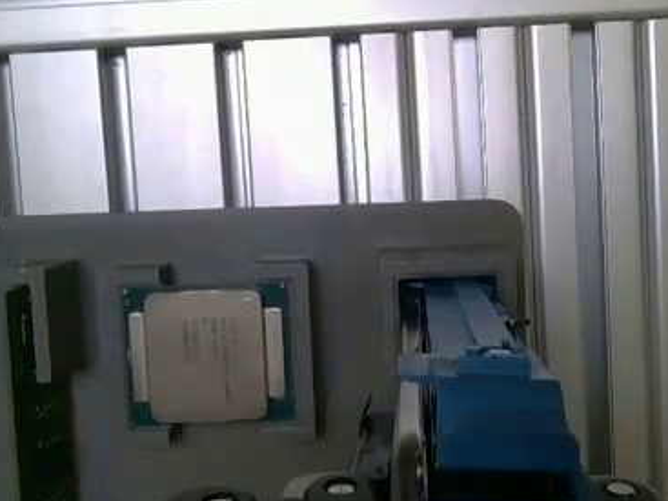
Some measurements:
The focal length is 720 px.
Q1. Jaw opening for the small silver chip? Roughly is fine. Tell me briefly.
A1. Measured across, the small silver chip comes to 4 cm.

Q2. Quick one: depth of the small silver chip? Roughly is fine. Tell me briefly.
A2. Measured from the camera, the small silver chip is 22 cm away.

